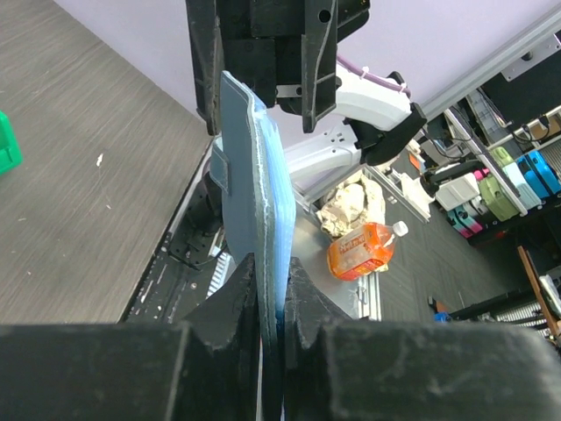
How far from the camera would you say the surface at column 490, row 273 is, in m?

The camera is 4.824 m from the surface at column 490, row 273.

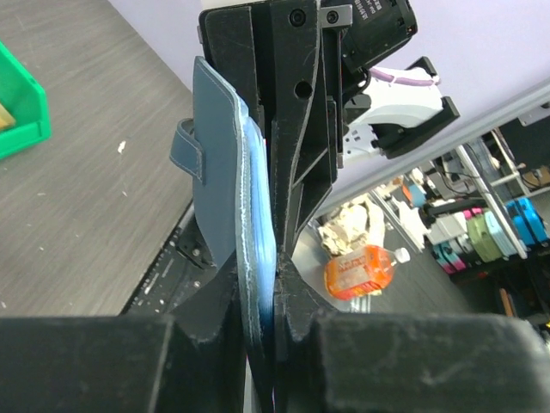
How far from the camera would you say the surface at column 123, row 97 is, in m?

The camera is 0.664 m from the surface at column 123, row 97.

